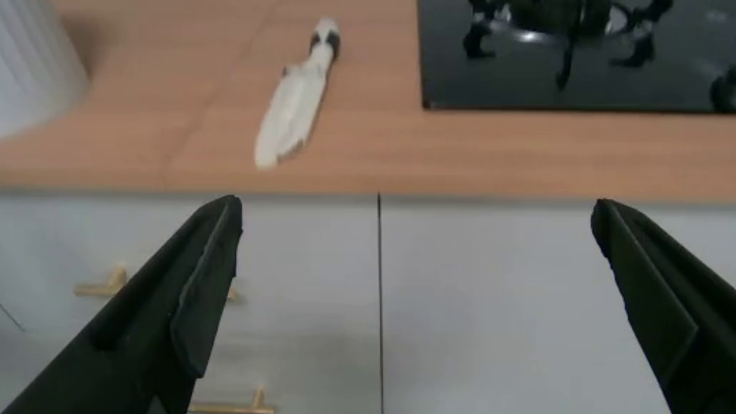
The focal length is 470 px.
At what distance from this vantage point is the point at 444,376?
0.652 m

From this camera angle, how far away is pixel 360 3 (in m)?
0.635

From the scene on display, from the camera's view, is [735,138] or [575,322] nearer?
[735,138]

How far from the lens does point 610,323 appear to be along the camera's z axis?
1.804 ft

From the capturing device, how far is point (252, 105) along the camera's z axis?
1.442 feet

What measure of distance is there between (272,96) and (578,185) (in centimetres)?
28.6

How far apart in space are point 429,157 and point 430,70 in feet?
0.449

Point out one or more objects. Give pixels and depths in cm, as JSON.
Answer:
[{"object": "knife", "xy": [295, 94], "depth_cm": 43.4}]

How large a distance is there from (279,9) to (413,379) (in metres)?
0.532

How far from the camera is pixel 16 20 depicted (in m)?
0.376

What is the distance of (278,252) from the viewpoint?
45.8cm

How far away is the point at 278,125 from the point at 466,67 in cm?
21.1

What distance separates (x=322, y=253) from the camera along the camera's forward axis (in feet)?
1.504

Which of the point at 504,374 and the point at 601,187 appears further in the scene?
the point at 504,374

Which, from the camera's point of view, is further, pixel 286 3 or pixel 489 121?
pixel 286 3

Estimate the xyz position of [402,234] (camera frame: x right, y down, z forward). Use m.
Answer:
(0.031, 0.025, 0.436)

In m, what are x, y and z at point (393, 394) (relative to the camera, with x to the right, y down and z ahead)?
(0.038, 0.281, 0.691)

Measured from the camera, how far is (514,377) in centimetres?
65.0
